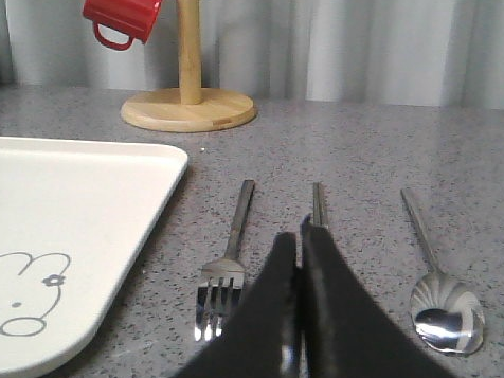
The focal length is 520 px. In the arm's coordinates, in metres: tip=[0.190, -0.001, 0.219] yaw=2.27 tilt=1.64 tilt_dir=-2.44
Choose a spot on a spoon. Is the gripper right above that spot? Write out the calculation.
Spoon: pixel (448, 316)
Where the gripper would land: below the image
Offset right in the image ≈ 0.078 m
Offset up in the image ≈ 0.130 m
Image right, in the arm's axes = (cos(yaw), sin(yaw)) = (cos(2.27), sin(2.27)) = (-0.644, 0.765)
Image up, in the arm's axes = (-sin(yaw), cos(yaw)) = (-0.765, -0.644)
Move = offset right * image right + offset up * image up = 0.078 * (-0.644, 0.765) + 0.130 * (-0.765, -0.644) = (-0.150, -0.024) m
Goal = tip + move = (0.190, -0.001) + (-0.150, -0.024) = (0.040, -0.025) m
Length of the move = sqrt((-0.150)^2 + (-0.024)^2) = 0.152 m
Lined up (within 0.02 m)? 0.152 >= 0.02, so no
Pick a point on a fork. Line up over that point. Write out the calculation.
Fork: pixel (222, 275)
Where the gripper would land: below the image
Offset right in the image ≈ -0.040 m
Offset up in the image ≈ 0.142 m
Image right, in the arm's axes = (cos(yaw), sin(yaw)) = (cos(2.27), sin(2.27)) = (-0.644, 0.765)
Image up, in the arm's axes = (-sin(yaw), cos(yaw)) = (-0.765, -0.644)
Move = offset right * image right + offset up * image up = -0.040 * (-0.644, 0.765) + 0.142 * (-0.765, -0.644) = (-0.083, -0.122) m
Goal = tip + move = (0.190, -0.001) + (-0.083, -0.122) = (0.107, -0.123) m
Length of the move = sqrt((-0.083)^2 + (-0.122)^2) = 0.148 m
Already lined up (within 0.02 m)? 0.148 >= 0.02, so no
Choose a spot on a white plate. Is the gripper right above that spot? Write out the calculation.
White plate: pixel (57, 215)
Where the gripper would land: below the image
Offset right in the image ≈ -0.163 m
Offset up in the image ≈ 0.222 m
Image right, in the arm's axes = (cos(yaw), sin(yaw)) = (cos(2.27), sin(2.27)) = (-0.644, 0.765)
Image up, in the arm's axes = (-sin(yaw), cos(yaw)) = (-0.765, -0.644)
Move = offset right * image right + offset up * image up = -0.163 * (-0.644, 0.765) + 0.222 * (-0.765, -0.644) = (-0.065, -0.268) m
Goal = tip + move = (0.190, -0.001) + (-0.065, -0.268) = (0.125, -0.269) m
Length of the move = sqrt((-0.065)^2 + (-0.268)^2) = 0.276 m
Lined up (within 0.02 m)? 0.276 >= 0.02, so no
